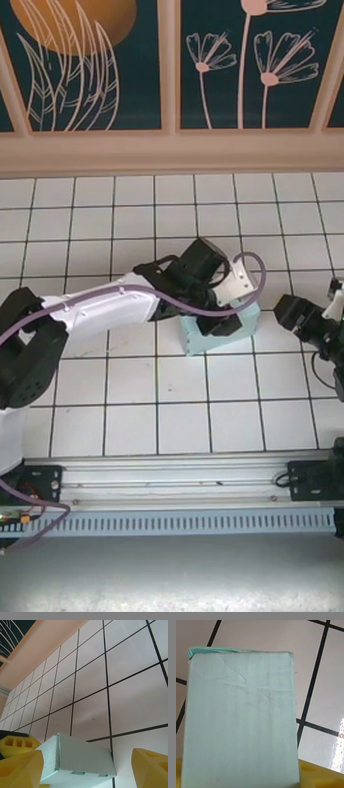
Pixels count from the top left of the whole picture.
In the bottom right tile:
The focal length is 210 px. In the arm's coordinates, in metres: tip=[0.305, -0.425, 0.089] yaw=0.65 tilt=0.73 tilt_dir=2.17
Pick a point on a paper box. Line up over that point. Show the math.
Paper box: pixel (239, 724)
Spot straight below the gripper: (236, 769)
Error right in the image ≈ 0.000 m
Error up in the image ≈ 0.016 m
Image right, in the arm's axes = (cos(yaw), sin(yaw)) = (cos(0.65), sin(0.65)) = (0.796, 0.605)
Image up, in the arm's axes = (-sin(yaw), cos(yaw)) = (-0.605, 0.796)
Move = error right · image right + error up · image up = 0.000 · (0.796, 0.605) + 0.016 · (-0.605, 0.796) = (-0.010, 0.013) m
Goal = tip + move = (0.305, -0.425) + (-0.010, 0.013) = (0.295, -0.412) m
Length of the move = √((-0.010)² + 0.013²) = 0.016 m
Lined up already (within 0.02 m)? 0.016 < 0.02, so yes
